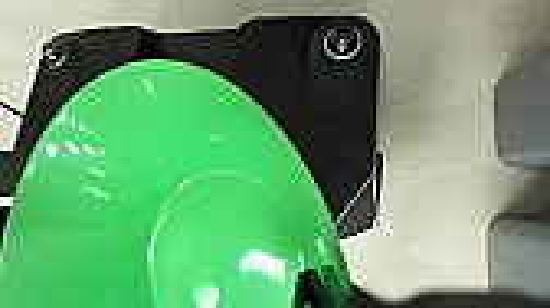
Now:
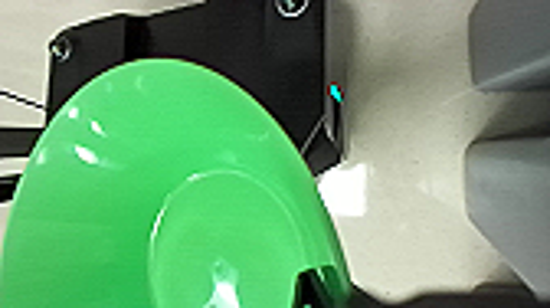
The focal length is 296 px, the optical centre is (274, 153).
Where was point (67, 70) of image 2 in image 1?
[58, 77]
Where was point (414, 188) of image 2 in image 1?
[432, 260]
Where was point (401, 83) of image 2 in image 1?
[423, 145]
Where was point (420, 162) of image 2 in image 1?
[440, 232]
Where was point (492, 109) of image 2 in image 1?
[517, 185]
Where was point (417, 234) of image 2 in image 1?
out of view
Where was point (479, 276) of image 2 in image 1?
out of view
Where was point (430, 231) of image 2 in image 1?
out of view
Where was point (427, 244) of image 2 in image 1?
out of view
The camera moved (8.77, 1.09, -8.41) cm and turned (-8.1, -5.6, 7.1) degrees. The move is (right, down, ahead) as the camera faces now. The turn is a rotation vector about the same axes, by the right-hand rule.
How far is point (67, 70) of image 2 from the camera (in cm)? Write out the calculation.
Same point in image 1: (58, 77)
Lens distortion: small
With the camera's turn undone = (58, 77) rotated by (8.1, 5.6, -7.1) degrees = (82, 63)
Shift in x = 82 - 67 = 15 px
Pixels from centre = 82 - 274 = -192 px
Depth = (focal length * move right - pixels from centre * move ahead) / shift = (296 * 8.77 - (-192) * (-8.41)) / 15 = (2595.92 - 1614.72) / 15 = 981.2 / 15 = 65.4 cm
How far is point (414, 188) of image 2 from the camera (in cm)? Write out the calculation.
Same point in image 1: (432, 260)
Lens distortion: small
With the camera's turn undone = (432, 260) rotated by (8.1, 5.6, -7.1) degrees = (475, 197)
Shift in x = 475 - 414 = 61 px
Pixels from centre = 475 - 274 = 201 px
Depth = (focal length * move right - pixels from centre * move ahead) / shift = (296 * 8.77 - 201 * (-8.41)) / 61 = (2595.92 - (-1690.41)) / 61 = 4286.33 / 61 = 70.3 cm
